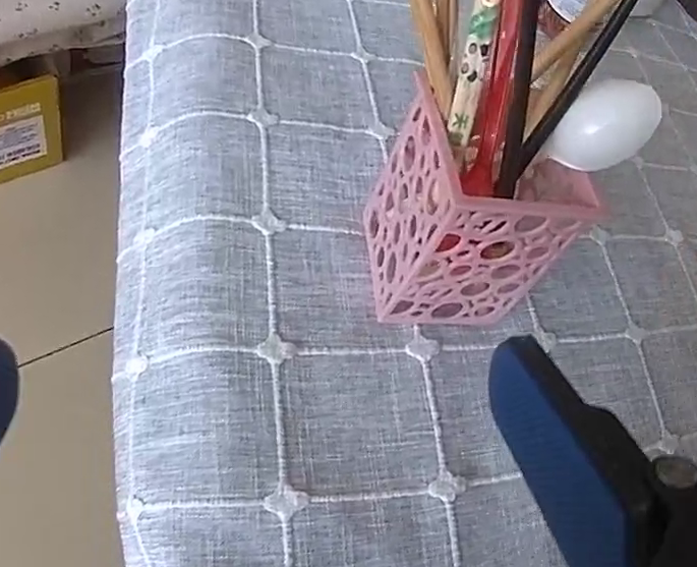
The Euclidean distance from the grey checked tablecloth near x=330, y=502 to the pink perforated holder near x=467, y=237 measures 0.119 m.
The pink perforated holder near x=467, y=237 has a depth from the camera of 0.244 m.
The white spoon near x=604, y=125 is at a depth of 0.232 m.
Of pixel x=461, y=338 and the grey checked tablecloth near x=330, y=502, the one nearer the lens is the grey checked tablecloth near x=330, y=502.
Checking pixel x=524, y=256 against pixel x=376, y=238, the one with less depth is pixel x=524, y=256.
Measured point to point, pixel x=150, y=482 and the white spoon near x=604, y=125 are 0.232 m apart.
The camera sees pixel x=150, y=482 at a depth of 0.241 m.
In this image, the depth of pixel x=481, y=276 is roughly 0.274 m.
